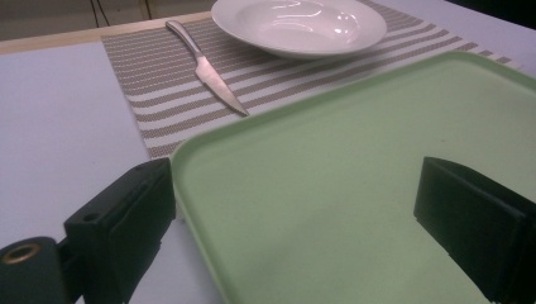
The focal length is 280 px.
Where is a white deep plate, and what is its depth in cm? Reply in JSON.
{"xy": [297, 24], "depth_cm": 37.7}
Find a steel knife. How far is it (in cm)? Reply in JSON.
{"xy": [209, 72], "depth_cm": 28.8}
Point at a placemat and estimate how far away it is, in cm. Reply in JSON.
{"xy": [304, 76], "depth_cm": 29.4}
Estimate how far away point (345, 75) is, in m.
0.299
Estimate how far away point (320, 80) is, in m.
0.290
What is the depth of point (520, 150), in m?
0.232
